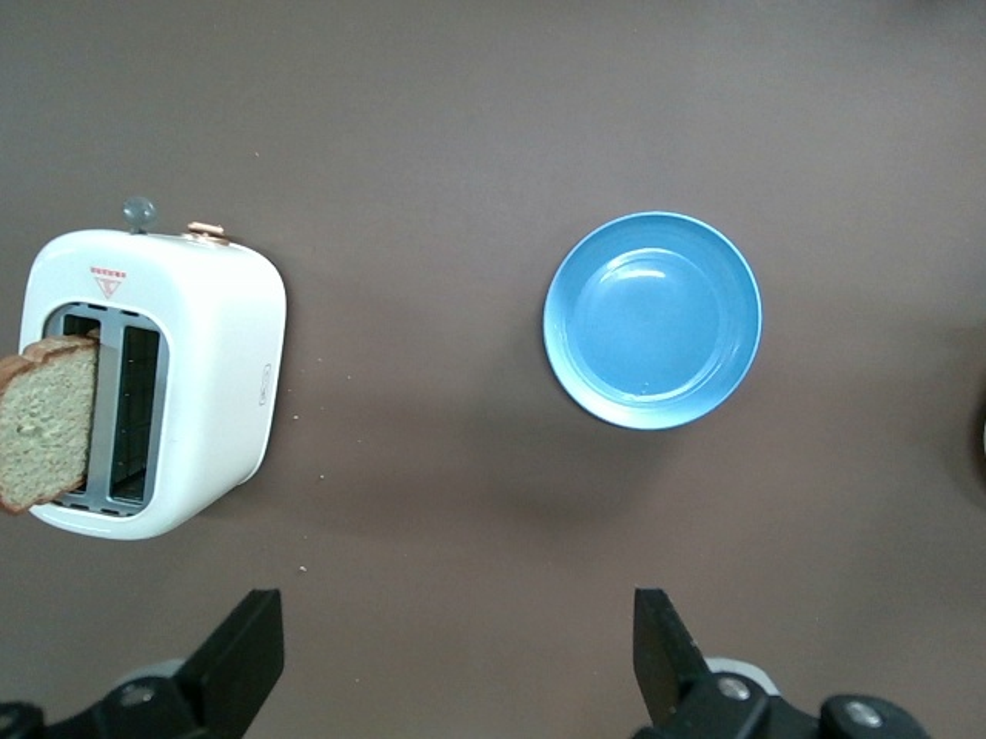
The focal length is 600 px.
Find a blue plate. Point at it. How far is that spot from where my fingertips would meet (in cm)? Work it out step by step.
Where the fingertips would meet: at (460, 601), depth ≈ 16.4 cm
Blue plate: at (652, 308), depth ≈ 55.7 cm
Forward = object depth − fingertip depth = 55.7 − 16.4 = 39.3 cm
Right of the fingertips ≈ 15.4 cm
Down from the fingertips ≈ -12.5 cm
Straight-line distance = √(forward² + right² + down²) = √(39.3² + 15.4² + (-12.5)²) = 44.0 cm
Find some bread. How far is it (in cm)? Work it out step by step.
Pixel: (46, 384)
Edge pixels: (49, 337), (49, 501)
Apparent size = 501 − 337 = 164 px
Real size ≈ 11.1 cm
Depth = focal length × real size / apparent size = 600 × 11.1 / 164 = 40.6 cm
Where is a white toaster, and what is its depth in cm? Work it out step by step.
Pixel: (187, 308)
Edge pixels: (148, 234), (166, 532)
Apparent size = √((166 − 148)² + (532 − 234)²) = 299 px
Real size ≈ 21.5 cm
Depth = focal length × real size / apparent size = 600 × 21.5 / 299 = 43.1 cm
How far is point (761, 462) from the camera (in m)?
0.587
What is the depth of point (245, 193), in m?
0.551
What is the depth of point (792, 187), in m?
0.547
